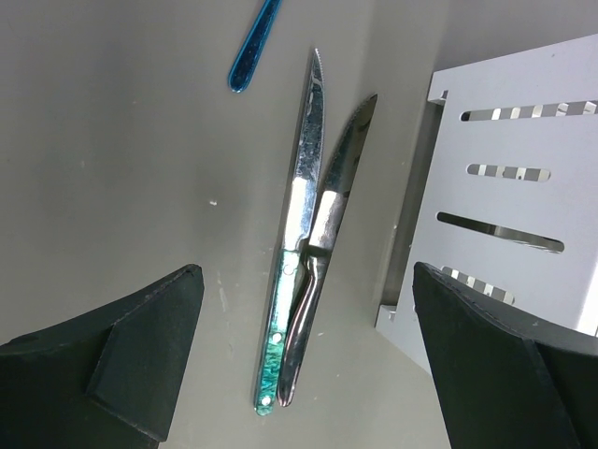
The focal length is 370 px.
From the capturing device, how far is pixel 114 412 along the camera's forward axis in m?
0.083

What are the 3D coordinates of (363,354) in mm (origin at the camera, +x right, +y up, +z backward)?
(46, -99, -277)

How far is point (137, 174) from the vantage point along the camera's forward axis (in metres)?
0.193

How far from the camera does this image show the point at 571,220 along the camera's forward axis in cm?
15.5

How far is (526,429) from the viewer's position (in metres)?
0.073

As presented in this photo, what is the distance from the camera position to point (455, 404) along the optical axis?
10.6cm

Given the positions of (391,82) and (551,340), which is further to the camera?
(391,82)

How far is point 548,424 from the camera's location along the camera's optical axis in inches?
2.61

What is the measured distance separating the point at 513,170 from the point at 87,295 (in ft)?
0.761

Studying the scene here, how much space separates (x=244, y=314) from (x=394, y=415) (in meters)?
0.169

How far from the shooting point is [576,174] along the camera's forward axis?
0.154m

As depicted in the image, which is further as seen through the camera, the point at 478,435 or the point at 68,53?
the point at 68,53

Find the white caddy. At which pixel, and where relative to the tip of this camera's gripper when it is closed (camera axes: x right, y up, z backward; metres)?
(523, 178), offset (0.106, 0.042, -0.027)

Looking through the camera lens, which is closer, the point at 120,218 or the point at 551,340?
the point at 551,340

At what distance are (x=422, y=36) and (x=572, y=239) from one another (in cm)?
15.9

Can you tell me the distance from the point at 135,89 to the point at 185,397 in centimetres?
18.4

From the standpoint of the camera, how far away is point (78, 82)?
0.174 metres

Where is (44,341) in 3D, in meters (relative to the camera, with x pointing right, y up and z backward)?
(-0.051, -0.023, -0.071)
